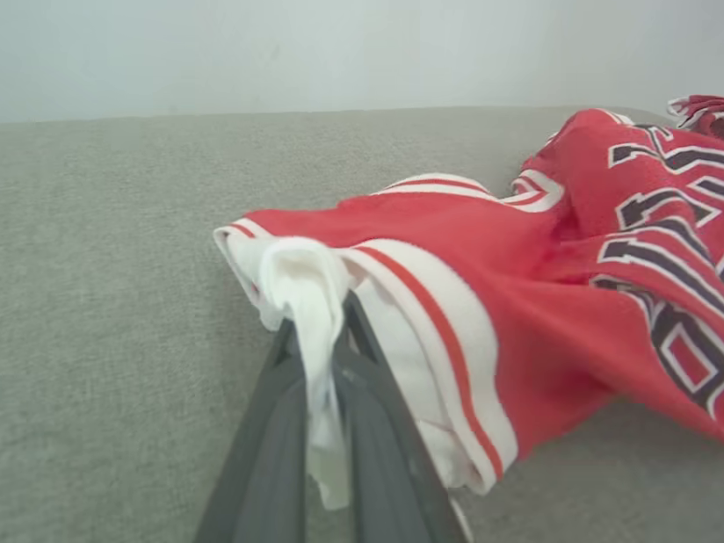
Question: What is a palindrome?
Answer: A palindrome is a word or phrase that reads the same forwards and backwards.

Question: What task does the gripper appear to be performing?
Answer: Handling or folding a garment.

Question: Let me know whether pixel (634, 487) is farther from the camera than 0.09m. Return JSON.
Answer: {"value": true}

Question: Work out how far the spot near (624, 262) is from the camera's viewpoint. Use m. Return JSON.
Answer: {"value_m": 0.153}

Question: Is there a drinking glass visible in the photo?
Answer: No, there is not.

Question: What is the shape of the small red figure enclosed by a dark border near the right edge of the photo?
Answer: A diamond.

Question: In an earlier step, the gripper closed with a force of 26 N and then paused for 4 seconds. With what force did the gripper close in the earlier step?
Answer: 26 N

